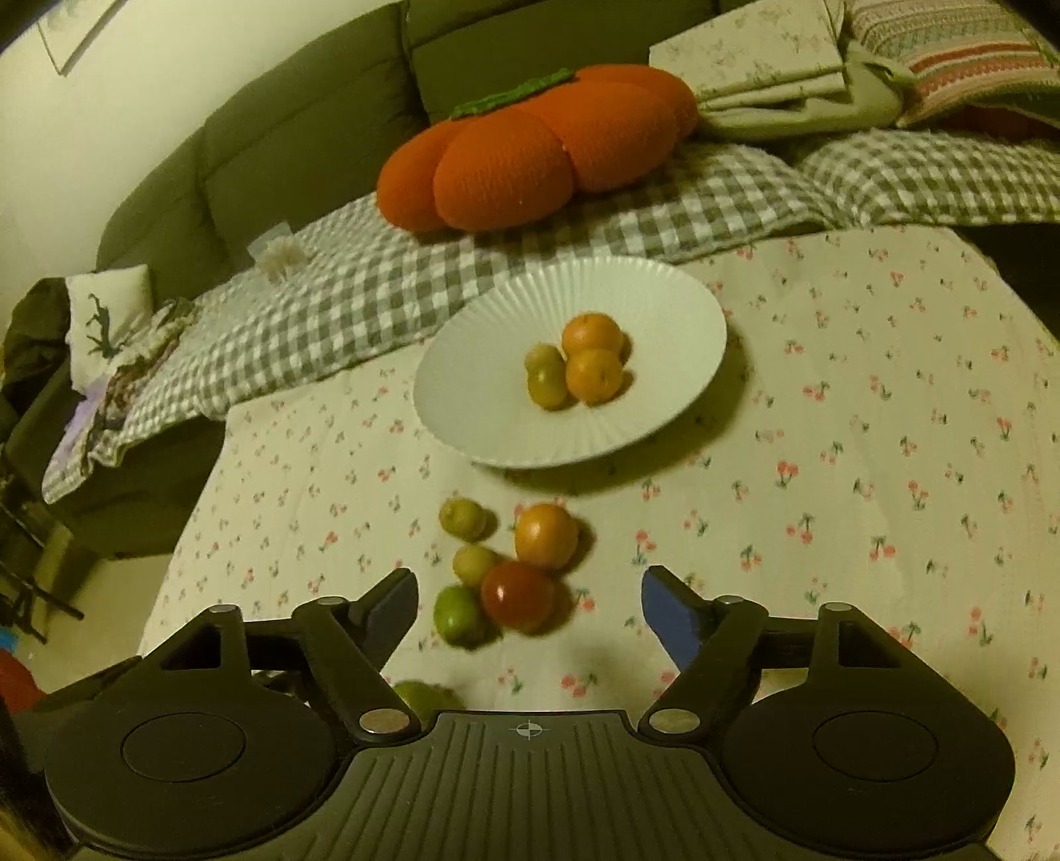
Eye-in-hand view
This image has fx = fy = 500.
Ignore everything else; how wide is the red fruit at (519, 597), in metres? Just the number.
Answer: 0.036
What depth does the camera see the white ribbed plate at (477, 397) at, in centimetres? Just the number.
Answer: 33.0
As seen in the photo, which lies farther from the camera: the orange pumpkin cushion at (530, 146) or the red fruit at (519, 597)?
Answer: orange pumpkin cushion
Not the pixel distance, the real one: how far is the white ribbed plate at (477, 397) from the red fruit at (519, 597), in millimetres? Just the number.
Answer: 156
